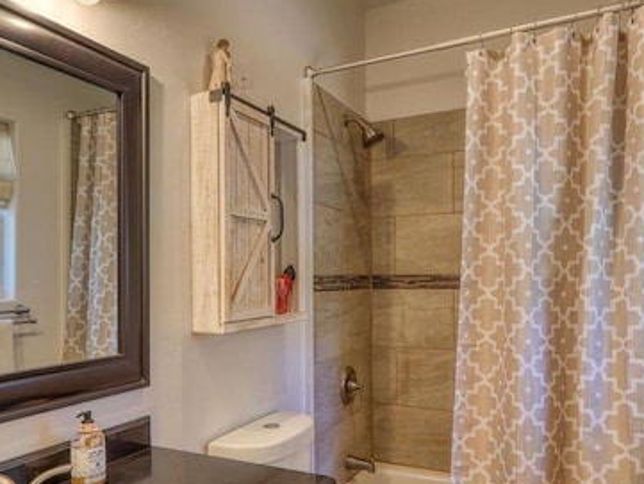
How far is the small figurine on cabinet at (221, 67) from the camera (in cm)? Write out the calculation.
Endpoints: (223, 38), (219, 91)
Actual size ≈ 15.3 cm
Apparent size = sqrt((223 - 219)^2 + (91 - 38)^2) = 53 px
Focal length ≈ 500 px
Depth = focal length * actual size / apparent size = 500 * 15.3 / 53 = 144.3 cm
